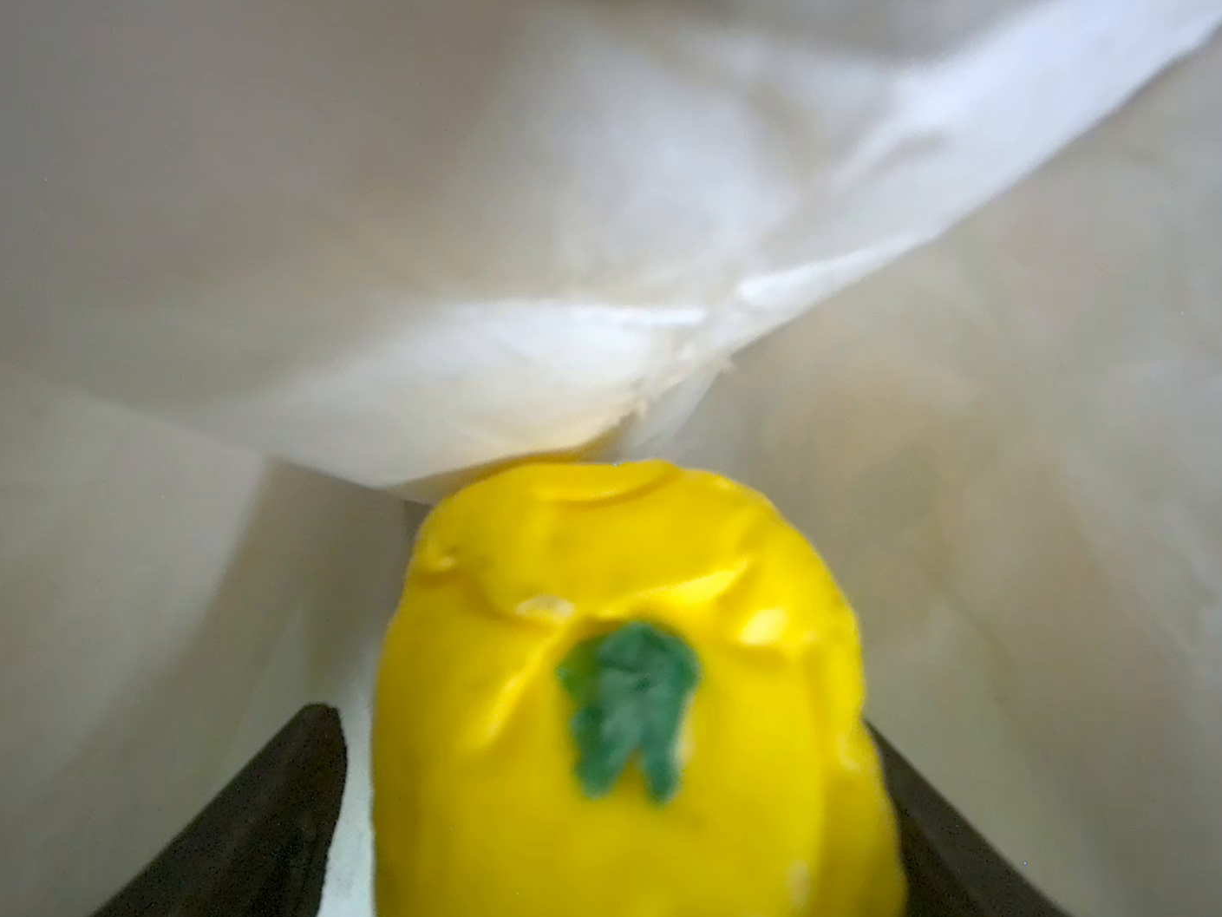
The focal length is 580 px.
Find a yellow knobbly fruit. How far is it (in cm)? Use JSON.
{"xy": [630, 768], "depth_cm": 5.4}
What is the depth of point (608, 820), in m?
0.053
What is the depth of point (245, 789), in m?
0.074
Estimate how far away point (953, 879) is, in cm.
6.1
